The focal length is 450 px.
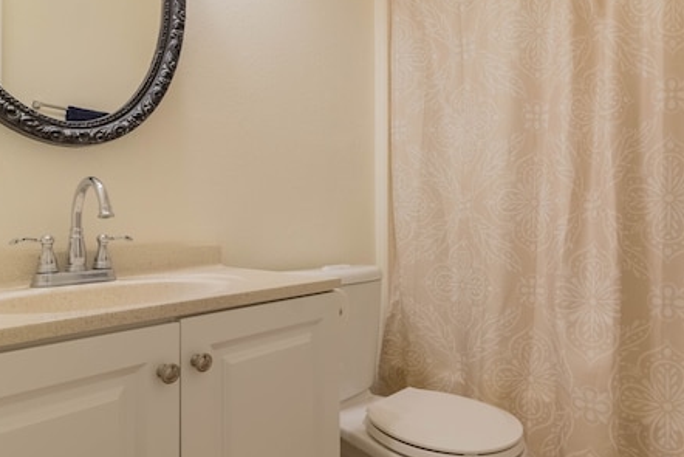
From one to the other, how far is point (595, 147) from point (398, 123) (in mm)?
763

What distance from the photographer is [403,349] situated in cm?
180

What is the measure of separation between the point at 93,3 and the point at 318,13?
0.77 metres

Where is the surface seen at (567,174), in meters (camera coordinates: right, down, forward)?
(0.72, -0.17, 1.37)

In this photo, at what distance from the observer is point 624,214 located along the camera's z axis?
52.0 inches

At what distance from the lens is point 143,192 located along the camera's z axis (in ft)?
3.89

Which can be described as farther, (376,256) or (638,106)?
(376,256)

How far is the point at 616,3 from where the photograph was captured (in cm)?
132

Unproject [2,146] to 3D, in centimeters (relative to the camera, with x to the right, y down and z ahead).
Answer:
(-70, -17, 99)

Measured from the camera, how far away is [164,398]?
2.25ft

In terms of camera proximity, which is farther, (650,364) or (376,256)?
(376,256)

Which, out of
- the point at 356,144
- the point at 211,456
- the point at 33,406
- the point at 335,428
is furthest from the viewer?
the point at 356,144

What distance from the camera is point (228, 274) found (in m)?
1.10

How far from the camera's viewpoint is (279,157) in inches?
59.0

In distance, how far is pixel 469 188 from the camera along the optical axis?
1.62m

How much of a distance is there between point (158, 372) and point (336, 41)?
4.63ft

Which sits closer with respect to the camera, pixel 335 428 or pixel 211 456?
pixel 211 456

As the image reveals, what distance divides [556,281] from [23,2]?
5.10 ft

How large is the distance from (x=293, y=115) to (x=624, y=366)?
4.38 feet

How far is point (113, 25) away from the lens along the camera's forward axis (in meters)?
1.14

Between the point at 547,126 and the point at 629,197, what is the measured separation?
0.34 meters

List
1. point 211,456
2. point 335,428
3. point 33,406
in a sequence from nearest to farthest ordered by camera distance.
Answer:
point 33,406
point 211,456
point 335,428

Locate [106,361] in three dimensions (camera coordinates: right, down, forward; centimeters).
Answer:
(-32, 18, 63)
